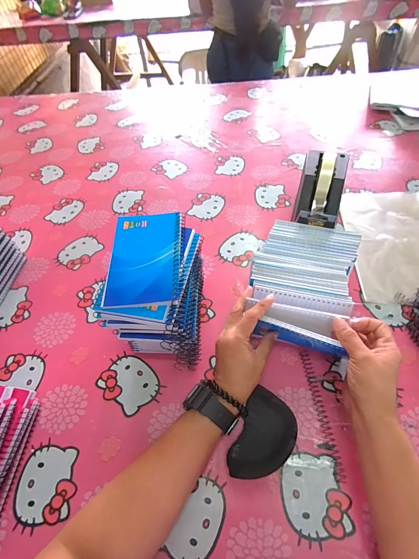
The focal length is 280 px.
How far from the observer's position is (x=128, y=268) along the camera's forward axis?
31.6cm

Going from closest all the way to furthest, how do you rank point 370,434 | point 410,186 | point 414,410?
1. point 370,434
2. point 414,410
3. point 410,186

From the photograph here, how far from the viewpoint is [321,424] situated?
1.161 ft

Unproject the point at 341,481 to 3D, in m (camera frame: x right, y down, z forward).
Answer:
(0.150, 0.231, 0.318)

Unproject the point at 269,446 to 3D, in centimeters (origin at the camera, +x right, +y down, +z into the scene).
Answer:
(7.2, 20.1, 33.4)

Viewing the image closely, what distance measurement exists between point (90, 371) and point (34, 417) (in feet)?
0.284

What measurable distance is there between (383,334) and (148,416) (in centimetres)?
31.8

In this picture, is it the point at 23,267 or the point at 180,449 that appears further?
the point at 23,267

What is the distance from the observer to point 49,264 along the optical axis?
54.3cm

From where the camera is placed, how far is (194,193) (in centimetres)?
63.4

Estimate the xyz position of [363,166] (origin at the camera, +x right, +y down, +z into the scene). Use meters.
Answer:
(0.357, -0.262, 0.646)

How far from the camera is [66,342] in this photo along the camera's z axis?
0.447 metres

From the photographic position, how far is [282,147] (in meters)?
0.712

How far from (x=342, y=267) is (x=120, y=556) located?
410mm

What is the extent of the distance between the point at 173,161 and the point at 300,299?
51.5 centimetres

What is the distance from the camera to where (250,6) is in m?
1.183

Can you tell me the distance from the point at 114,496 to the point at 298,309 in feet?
0.961

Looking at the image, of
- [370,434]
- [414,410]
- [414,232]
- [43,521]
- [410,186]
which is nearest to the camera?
[370,434]

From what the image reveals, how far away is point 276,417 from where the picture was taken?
1.137ft

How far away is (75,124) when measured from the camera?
2.831 feet

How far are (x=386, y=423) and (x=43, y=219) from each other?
0.704m

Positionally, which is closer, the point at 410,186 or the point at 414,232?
the point at 414,232

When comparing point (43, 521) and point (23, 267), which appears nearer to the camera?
point (43, 521)
